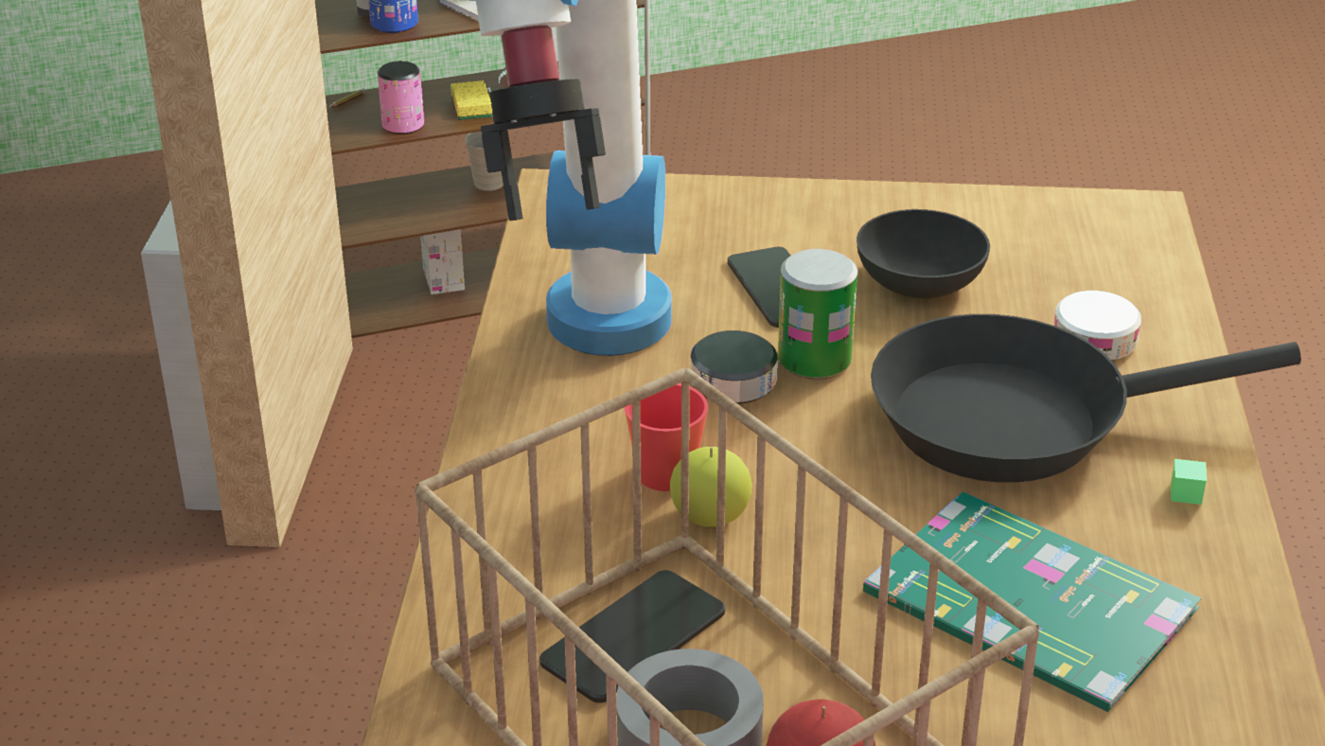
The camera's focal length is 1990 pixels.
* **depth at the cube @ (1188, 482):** 5.9 ft.
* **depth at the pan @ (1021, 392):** 6.4 ft.
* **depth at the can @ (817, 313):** 6.3 ft.
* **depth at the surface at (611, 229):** 6.3 ft.
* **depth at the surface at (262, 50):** 9.7 ft.
